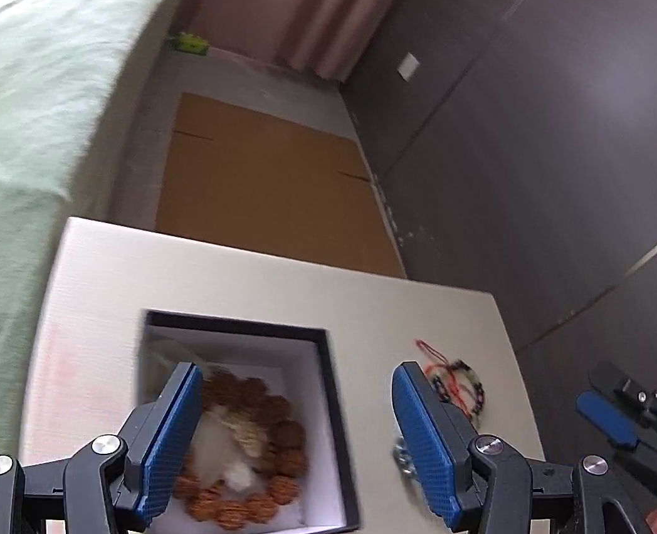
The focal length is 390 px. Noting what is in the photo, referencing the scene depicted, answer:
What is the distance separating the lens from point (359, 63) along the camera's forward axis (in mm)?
1493

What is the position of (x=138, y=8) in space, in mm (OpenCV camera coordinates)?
(-309, -440, 484)

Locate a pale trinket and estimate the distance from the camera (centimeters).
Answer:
(231,450), 19.2 centimeters

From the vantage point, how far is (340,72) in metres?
1.522

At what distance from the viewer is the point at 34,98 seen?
0.271 m

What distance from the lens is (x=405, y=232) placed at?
3.687 ft

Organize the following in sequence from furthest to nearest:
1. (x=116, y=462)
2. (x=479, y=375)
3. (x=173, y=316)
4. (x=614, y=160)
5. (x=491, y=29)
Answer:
(x=491, y=29) > (x=614, y=160) > (x=479, y=375) > (x=173, y=316) > (x=116, y=462)

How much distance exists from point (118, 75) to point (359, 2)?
4.102ft

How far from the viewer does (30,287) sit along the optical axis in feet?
0.627

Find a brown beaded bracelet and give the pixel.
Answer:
[287,438]

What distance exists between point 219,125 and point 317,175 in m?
0.342

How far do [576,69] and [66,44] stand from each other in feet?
3.097

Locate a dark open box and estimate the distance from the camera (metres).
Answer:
(329, 378), 0.204 metres

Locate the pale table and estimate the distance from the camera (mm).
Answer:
[105, 284], 217 mm

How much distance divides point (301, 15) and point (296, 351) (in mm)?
1464

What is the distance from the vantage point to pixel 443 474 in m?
0.074

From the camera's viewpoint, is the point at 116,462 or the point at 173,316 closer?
the point at 116,462

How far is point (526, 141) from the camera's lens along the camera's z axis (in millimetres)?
771

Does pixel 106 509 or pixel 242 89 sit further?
pixel 242 89

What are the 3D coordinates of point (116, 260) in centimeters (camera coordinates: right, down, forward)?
(-14.1, -0.5, 23.1)

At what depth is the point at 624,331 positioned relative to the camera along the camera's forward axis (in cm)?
52.6
